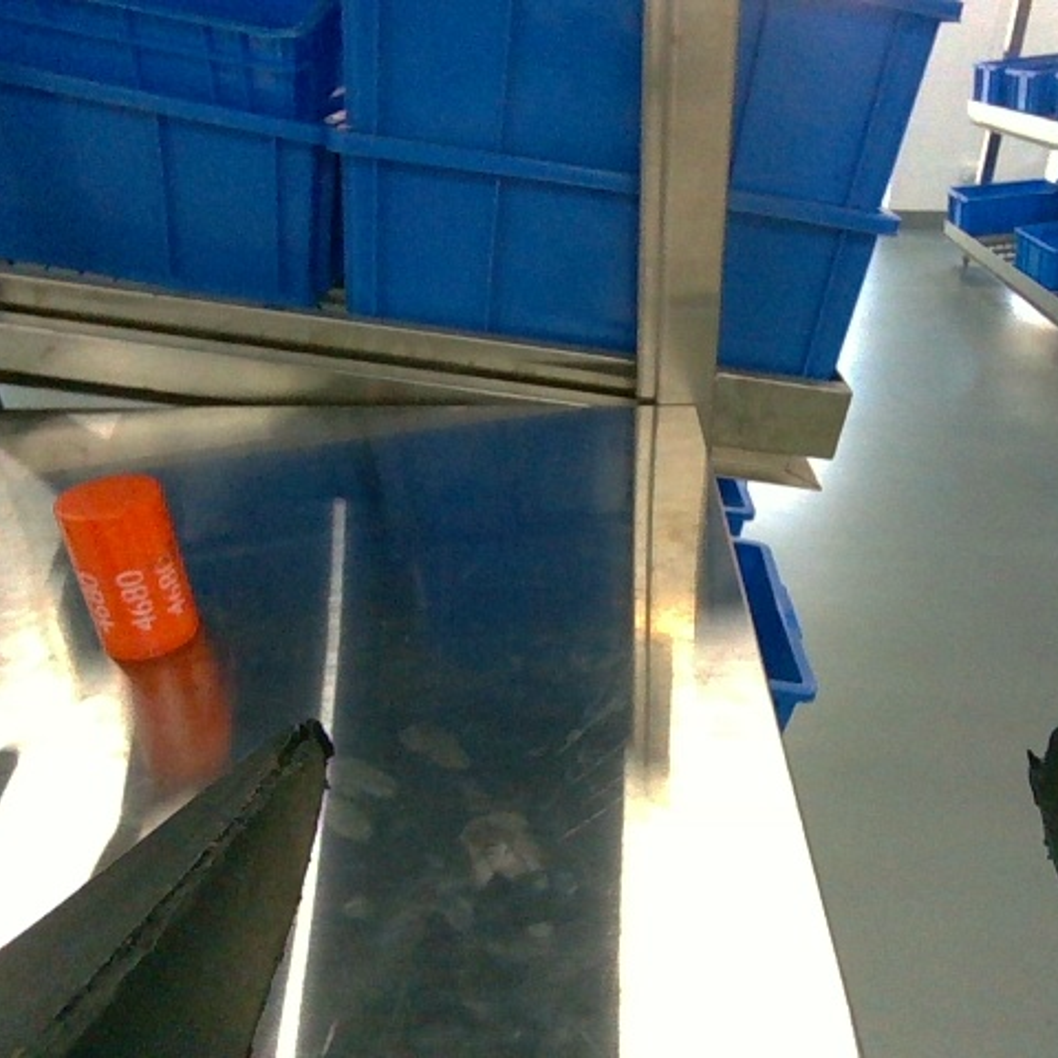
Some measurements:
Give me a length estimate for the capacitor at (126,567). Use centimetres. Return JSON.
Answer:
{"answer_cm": 9.2}
